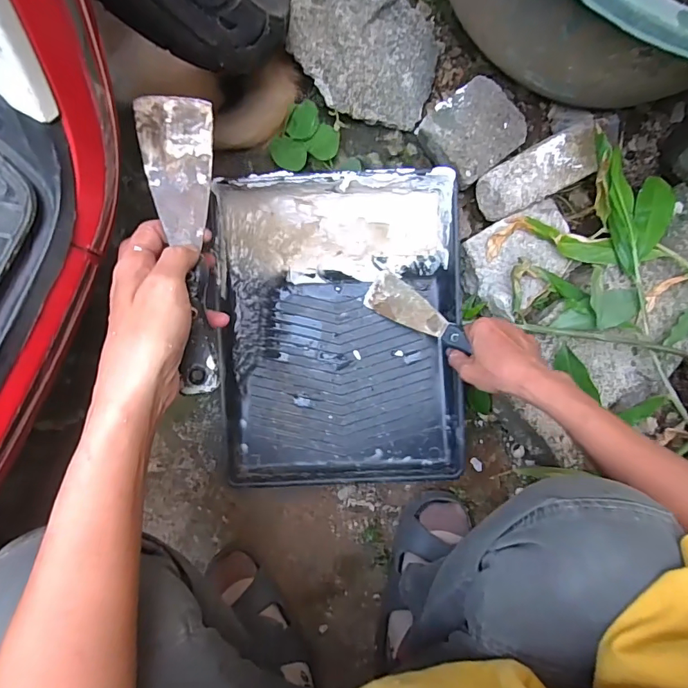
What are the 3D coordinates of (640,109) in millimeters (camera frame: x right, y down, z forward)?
(436, -345, 645)

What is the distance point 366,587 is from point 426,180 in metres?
0.532

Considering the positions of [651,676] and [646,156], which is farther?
[646,156]

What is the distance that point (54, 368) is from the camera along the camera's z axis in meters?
0.306

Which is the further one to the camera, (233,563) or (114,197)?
(233,563)

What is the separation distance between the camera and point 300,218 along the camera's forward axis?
1.783ft

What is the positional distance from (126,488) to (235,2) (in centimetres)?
36.5

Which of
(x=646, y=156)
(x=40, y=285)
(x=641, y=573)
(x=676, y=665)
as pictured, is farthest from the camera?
(x=646, y=156)

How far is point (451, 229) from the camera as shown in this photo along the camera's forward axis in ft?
1.648

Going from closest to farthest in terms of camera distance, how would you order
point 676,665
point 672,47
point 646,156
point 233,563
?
point 676,665, point 672,47, point 233,563, point 646,156

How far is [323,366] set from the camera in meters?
0.543

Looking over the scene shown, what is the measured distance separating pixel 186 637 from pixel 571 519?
0.264m

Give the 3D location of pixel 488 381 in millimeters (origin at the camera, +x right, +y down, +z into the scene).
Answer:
(138, 36, 418)

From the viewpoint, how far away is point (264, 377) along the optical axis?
0.539 metres

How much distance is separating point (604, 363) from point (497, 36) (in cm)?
41.5

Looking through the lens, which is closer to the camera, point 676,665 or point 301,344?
point 676,665

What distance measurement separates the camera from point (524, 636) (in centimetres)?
26.1

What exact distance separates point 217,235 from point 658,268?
1.797ft

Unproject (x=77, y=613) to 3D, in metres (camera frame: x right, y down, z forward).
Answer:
(-0.131, 0.133, 0.216)

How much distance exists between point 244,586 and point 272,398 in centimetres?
23.4

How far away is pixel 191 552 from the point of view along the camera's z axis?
56.8 centimetres

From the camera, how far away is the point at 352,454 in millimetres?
535

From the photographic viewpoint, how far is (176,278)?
0.838ft
